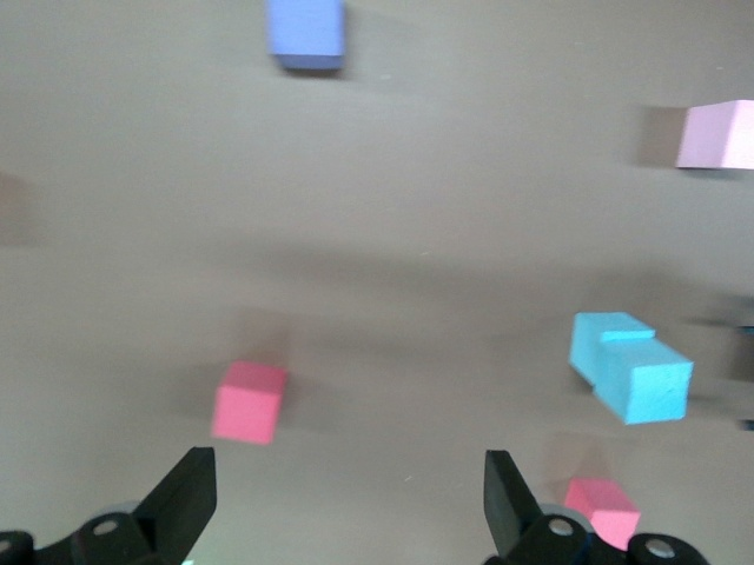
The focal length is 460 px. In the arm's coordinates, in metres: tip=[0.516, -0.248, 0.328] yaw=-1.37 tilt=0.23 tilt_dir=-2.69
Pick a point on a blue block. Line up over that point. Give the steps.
Blue block: at (304, 28)
Where the gripper would land: (351, 249)
Offset right in the image ≈ -0.032 m
Offset up in the image ≈ 0.197 m
Image right, in the arm's axes = (cos(yaw), sin(yaw)) = (cos(-1.37), sin(-1.37)) = (0.199, -0.980)
Image up, in the arm's axes = (-sin(yaw), cos(yaw)) = (0.980, 0.199)
Move = offset right · image right + offset up · image up = -0.032 · (0.199, -0.980) + 0.197 · (0.980, 0.199) = (0.187, 0.071) m
New position = tip + move = (0.516, -0.248) + (0.187, 0.071) = (0.703, -0.177) m
Length of the move = √(0.187² + 0.071²) = 0.200 m
Lined up to begin with (within 0.02 m)? 0.200 ≥ 0.02, so no
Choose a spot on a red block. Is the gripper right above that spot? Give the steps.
Red block: at (250, 393)
Where the gripper would land: (351, 249)
Offset right in the image ≈ -0.108 m
Offset up in the image ≈ -0.132 m
Image right, in the arm's axes = (cos(yaw), sin(yaw)) = (cos(-1.37), sin(-1.37)) = (0.199, -0.980)
Image up, in the arm's axes = (-sin(yaw), cos(yaw)) = (0.980, 0.199)
Move = offset right · image right + offset up · image up = -0.108 · (0.199, -0.980) + (-0.132) · (0.980, 0.199) = (-0.151, 0.080) m
New position = tip + move = (0.516, -0.248) + (-0.151, 0.080) = (0.365, -0.168) m
Length of the move = √((-0.151)² + 0.080²) = 0.171 m
Lined up (within 0.02 m)? 0.171 ≥ 0.02, so no
